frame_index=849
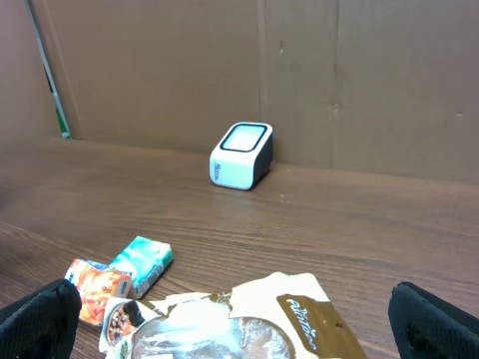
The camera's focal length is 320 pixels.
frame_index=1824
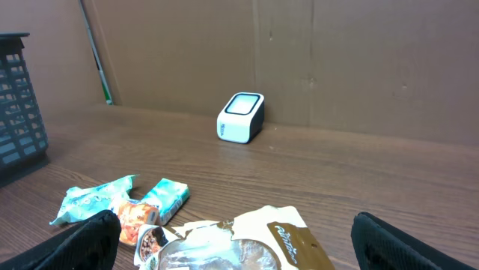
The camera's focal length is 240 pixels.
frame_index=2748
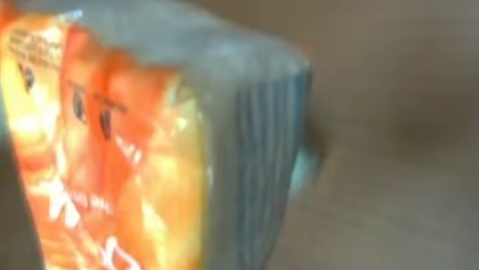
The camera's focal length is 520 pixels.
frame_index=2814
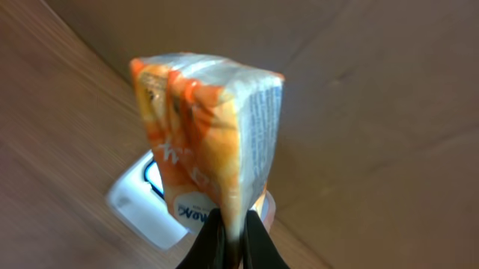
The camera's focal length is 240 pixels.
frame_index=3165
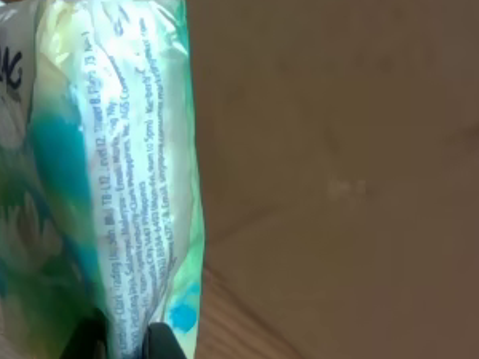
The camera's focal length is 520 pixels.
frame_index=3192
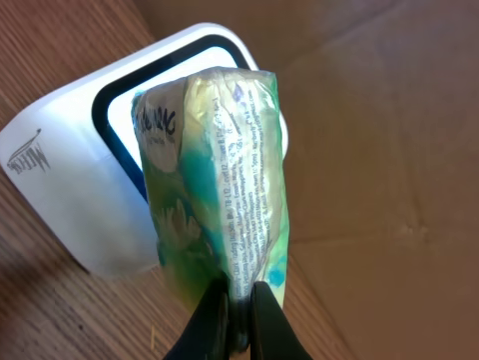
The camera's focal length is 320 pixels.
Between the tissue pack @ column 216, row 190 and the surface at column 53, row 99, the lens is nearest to the tissue pack @ column 216, row 190.
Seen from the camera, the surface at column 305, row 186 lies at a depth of 10.2 inches.
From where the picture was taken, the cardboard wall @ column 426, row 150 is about 7.6 inches away.
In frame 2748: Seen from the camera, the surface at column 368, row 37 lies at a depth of 10.0 inches.
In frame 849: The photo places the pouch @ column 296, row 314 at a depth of 11.2 inches.
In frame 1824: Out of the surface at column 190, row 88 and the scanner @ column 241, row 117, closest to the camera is the scanner @ column 241, row 117.
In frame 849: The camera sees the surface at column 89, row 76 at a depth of 34.4 inches.
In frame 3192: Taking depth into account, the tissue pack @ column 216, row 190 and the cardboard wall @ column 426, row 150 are 6.5 inches apart.
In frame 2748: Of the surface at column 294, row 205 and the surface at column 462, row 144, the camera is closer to the surface at column 462, row 144.
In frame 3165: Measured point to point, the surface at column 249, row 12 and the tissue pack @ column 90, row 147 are 6.0 inches apart.
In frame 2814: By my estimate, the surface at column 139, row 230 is 11.0 inches from the camera.
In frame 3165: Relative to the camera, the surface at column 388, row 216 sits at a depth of 10.6 inches.
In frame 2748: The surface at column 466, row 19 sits 9.1 inches from the camera.
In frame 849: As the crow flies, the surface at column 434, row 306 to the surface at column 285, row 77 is 23.0 inches.
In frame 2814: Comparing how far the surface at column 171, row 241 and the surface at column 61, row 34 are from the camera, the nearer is the surface at column 171, row 241.
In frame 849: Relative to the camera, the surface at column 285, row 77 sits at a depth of 24.1 inches.
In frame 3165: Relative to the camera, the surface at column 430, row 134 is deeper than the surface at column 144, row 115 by 5.9 inches.
